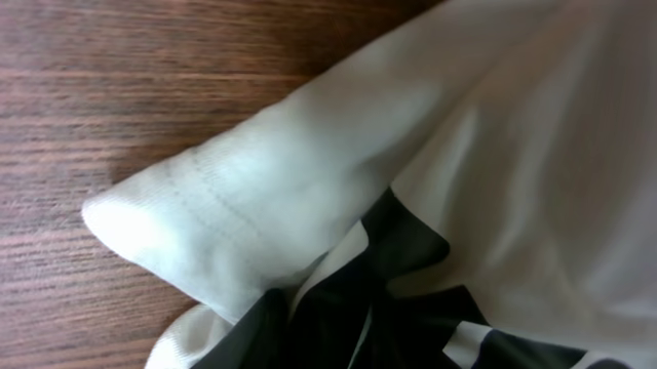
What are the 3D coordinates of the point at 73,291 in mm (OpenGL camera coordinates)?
(-64, -26, -82)

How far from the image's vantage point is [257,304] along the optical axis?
0.262 ft

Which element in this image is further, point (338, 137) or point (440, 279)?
point (440, 279)

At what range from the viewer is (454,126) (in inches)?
3.58

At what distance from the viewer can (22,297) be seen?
7.9 centimetres

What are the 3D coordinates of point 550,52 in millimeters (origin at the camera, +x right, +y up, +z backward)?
(61, 36, -91)

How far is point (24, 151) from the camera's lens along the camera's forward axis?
65 mm

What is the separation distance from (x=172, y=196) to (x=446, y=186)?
73mm

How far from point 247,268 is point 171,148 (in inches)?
1.45

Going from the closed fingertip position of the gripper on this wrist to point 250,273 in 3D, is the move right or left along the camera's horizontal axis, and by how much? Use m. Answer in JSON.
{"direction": "left", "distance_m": 0.020}

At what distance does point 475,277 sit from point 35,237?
4.78 inches

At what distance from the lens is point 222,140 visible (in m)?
0.074

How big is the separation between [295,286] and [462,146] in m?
0.062

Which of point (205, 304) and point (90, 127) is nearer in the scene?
point (90, 127)

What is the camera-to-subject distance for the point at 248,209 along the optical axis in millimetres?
82

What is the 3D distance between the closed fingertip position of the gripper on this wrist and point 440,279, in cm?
3.8

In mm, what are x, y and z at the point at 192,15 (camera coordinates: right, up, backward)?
(-26, 32, -63)

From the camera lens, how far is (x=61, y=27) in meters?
0.058

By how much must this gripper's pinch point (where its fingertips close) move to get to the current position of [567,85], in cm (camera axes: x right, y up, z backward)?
(7.1, 6.3, -0.1)

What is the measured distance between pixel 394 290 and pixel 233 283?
4.8 centimetres

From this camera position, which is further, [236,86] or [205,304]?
[205,304]

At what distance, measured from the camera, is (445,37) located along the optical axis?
78 millimetres

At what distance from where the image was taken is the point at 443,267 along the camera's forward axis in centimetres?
10.5
